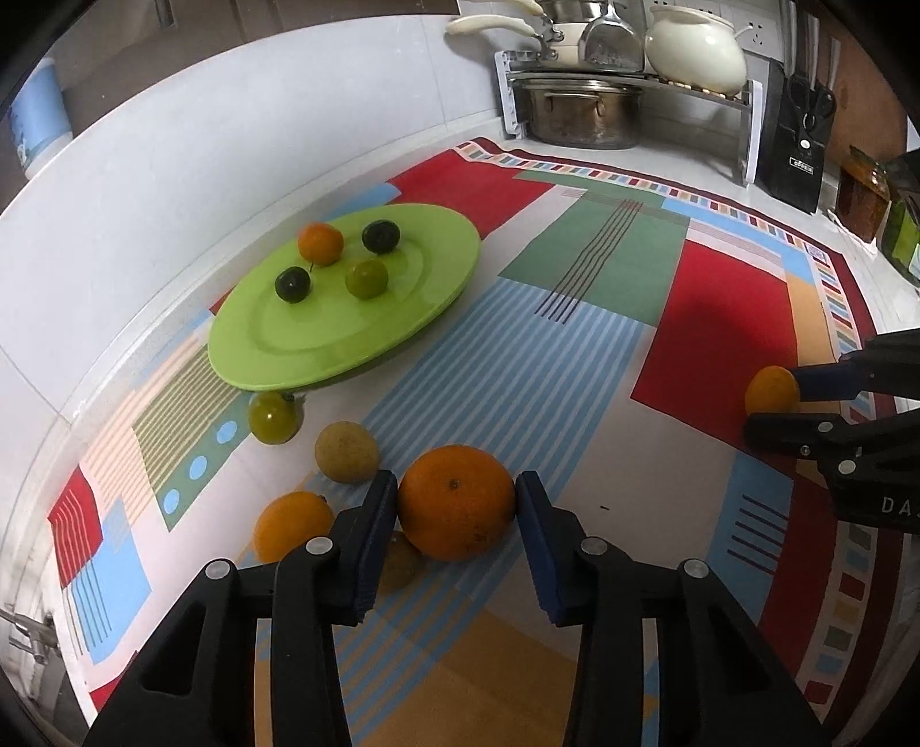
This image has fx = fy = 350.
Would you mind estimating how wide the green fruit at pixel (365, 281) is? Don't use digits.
three centimetres

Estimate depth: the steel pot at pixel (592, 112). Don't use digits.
thirty-six centimetres

